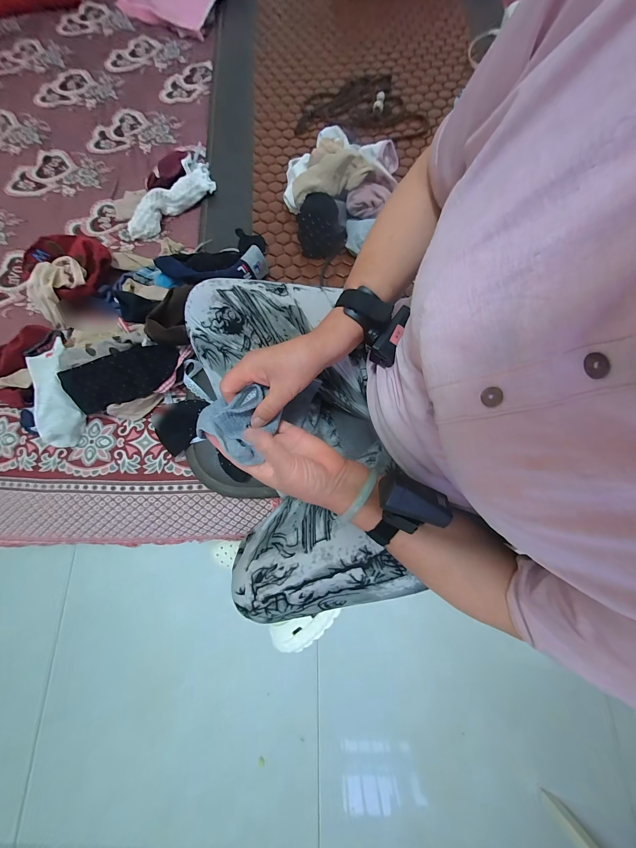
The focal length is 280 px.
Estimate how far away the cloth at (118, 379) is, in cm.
45.4
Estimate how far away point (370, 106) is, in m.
0.660
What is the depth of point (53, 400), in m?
0.464
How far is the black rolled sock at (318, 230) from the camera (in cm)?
52.9
